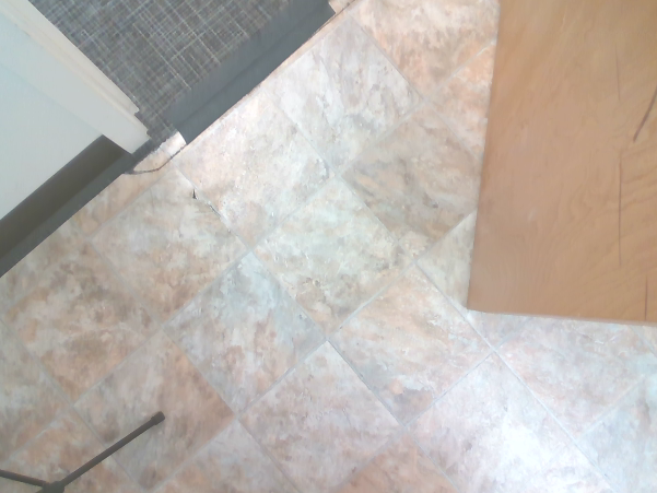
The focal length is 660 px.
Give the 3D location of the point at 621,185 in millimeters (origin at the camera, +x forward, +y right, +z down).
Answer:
(563, 246, -52)

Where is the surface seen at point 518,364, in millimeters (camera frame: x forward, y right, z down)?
(1074, 306, 190)

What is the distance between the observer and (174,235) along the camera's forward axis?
1082 mm

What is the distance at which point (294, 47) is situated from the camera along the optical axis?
1084 millimetres

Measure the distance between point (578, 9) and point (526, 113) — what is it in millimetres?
166

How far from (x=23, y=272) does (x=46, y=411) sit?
8.97 inches

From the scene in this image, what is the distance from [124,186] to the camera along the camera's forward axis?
1087 mm

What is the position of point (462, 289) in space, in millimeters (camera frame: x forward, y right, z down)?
(1074, 217, 69)

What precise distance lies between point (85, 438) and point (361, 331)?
474 mm

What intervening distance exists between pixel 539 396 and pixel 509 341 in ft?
0.32

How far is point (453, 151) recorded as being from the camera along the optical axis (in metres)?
1.08

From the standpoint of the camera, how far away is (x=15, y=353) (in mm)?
1086

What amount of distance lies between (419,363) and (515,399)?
0.16 metres

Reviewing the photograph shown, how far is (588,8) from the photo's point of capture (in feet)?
2.26

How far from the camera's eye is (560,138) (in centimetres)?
72.6

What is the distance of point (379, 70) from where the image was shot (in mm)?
1081

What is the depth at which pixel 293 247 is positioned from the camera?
107.7 cm

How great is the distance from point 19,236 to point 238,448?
19.59 inches
